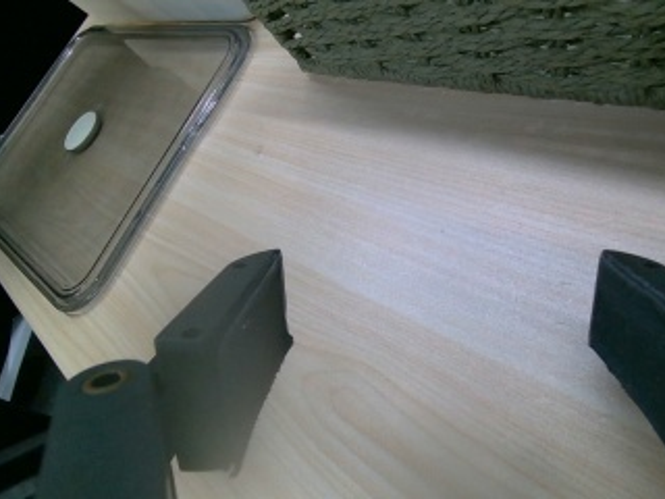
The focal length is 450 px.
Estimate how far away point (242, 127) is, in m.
0.247
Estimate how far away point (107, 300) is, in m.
0.244
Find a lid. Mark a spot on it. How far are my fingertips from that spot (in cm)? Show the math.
Where the fingertips would meet: pixel (433, 274), depth ≈ 11.2 cm
Lid: pixel (80, 167), depth ≈ 32.8 cm
Forward = object depth - fingertip depth = 32.8 - 11.2 = 21.6 cm
Right of the fingertips ≈ -24.1 cm
Down from the fingertips ≈ -6.5 cm
Distance = √(forward² + right² + down²) = √(21.6² + (-24.1)² + (-6.5)²) = 33.0 cm
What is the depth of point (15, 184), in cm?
37.5
